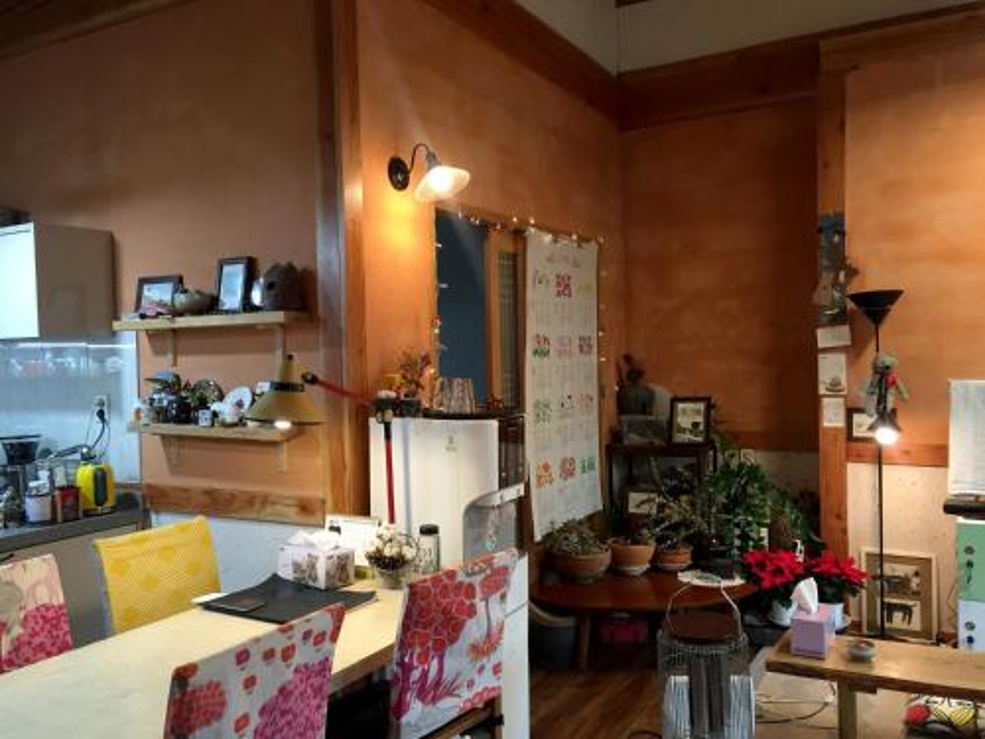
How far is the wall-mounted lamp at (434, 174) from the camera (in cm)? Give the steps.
Endpoints: (387, 174), (470, 174)
True size ≈ 31.8 cm
Apparent size = 470 - 387 = 83 px
Focal length ≈ 840 px
Distance from the camera = focal length · true size / apparent size = 840 · 31.8 / 83 = 321.8 cm
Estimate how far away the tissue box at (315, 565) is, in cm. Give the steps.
Endpoints: (277, 564), (354, 567)
True size ≈ 24.2 cm
Apparent size = √((354 - 277)² + (567 - 564)²) = 77 px
Distance from the camera = focal length · true size / apparent size = 840 · 24.2 / 77 = 264.0 cm
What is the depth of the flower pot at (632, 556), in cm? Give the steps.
Endpoints: (611, 550), (655, 550)
True size ≈ 22.7 cm
Apparent size = 655 - 611 = 44 px
Distance from the camera = focal length · true size / apparent size = 840 · 22.7 / 44 = 433.4 cm
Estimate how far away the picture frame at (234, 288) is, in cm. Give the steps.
Endpoints: (236, 256), (236, 312)
True size ≈ 20.8 cm
Apparent size = 312 - 256 = 56 px
Distance from the camera = focal length · true size / apparent size = 840 · 20.8 / 56 = 312.0 cm
